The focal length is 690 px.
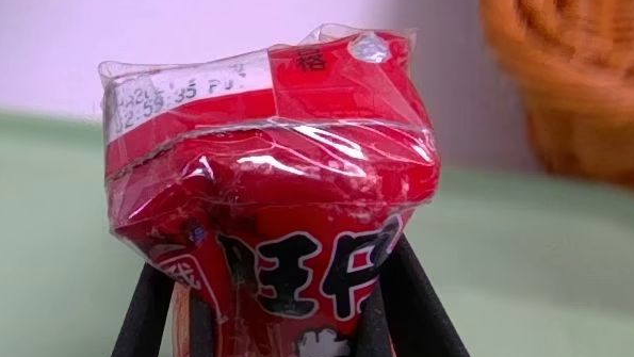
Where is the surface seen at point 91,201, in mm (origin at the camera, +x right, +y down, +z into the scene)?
(-87, 9, 258)

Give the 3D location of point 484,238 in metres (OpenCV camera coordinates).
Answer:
(0.057, 0.021, 0.251)

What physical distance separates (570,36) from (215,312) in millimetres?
132

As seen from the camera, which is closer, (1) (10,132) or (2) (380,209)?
(2) (380,209)

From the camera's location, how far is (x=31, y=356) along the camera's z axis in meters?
0.220

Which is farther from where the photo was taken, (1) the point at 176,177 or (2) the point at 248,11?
(2) the point at 248,11

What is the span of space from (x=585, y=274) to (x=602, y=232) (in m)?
0.017

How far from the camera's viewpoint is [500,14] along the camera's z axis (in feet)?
0.644

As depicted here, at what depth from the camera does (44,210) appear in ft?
0.840

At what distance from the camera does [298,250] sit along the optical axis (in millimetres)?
95

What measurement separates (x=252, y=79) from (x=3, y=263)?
0.594ft

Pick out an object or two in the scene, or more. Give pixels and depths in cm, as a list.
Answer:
- red drink carton (272,177): 9.0 cm

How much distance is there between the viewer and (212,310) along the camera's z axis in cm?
10.2

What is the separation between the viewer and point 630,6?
12.25 inches

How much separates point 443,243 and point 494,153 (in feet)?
0.156

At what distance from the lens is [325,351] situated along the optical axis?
10.6cm

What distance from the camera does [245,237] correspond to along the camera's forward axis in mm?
95
